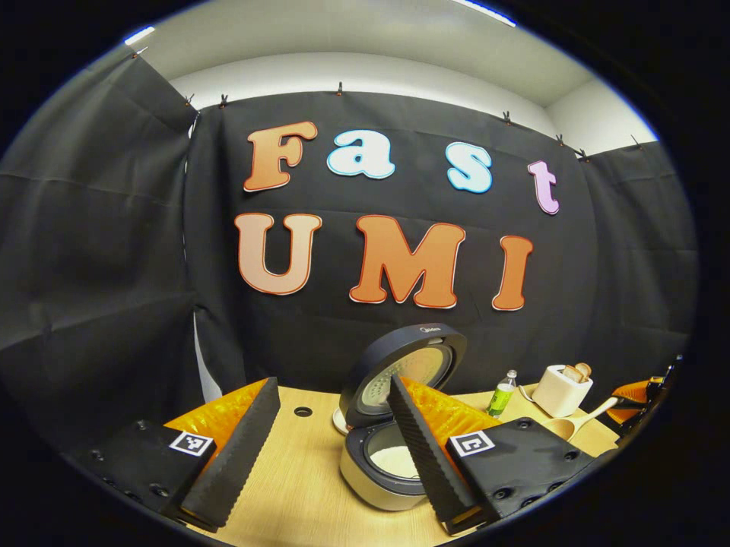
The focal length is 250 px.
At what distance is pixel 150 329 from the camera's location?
0.549 m

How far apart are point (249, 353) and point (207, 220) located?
674 mm

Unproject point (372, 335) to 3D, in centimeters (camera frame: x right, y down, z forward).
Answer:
(3.2, 24.9, 83.8)

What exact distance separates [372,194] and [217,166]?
2.206 ft

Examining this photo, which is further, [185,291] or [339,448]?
[185,291]

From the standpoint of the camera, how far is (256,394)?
112 millimetres

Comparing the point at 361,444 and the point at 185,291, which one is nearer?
the point at 361,444

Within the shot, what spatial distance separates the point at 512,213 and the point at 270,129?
1.035 m

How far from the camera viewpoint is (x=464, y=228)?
2.657 ft

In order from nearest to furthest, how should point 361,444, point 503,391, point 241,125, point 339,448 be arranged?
point 361,444 < point 339,448 < point 503,391 < point 241,125

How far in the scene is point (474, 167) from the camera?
799 mm

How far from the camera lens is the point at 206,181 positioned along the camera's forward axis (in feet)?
2.567

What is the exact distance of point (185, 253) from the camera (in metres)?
0.799

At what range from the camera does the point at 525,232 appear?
2.686 feet

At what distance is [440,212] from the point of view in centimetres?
80.7

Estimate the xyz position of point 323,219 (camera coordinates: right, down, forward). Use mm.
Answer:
(-139, -209, 803)

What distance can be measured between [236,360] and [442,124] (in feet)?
4.818

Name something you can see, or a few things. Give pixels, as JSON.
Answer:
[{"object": "rice cooker", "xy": [388, 471]}, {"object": "wooden spoon", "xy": [575, 424]}, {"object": "wooden table", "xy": [301, 486]}]
